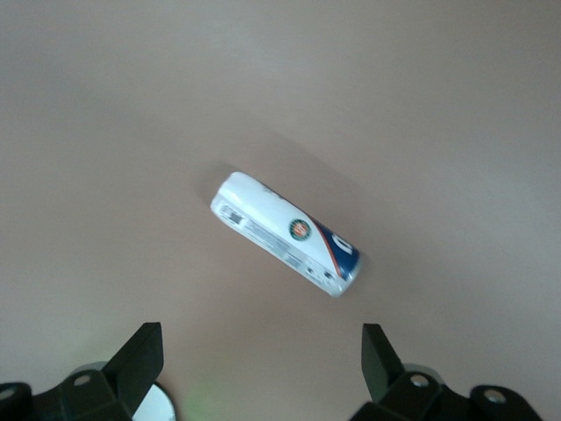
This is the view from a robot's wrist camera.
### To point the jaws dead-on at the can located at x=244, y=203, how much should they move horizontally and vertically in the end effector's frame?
left 4.0 centimetres / up 5.1 centimetres

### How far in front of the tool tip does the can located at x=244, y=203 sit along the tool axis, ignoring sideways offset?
27.8 centimetres

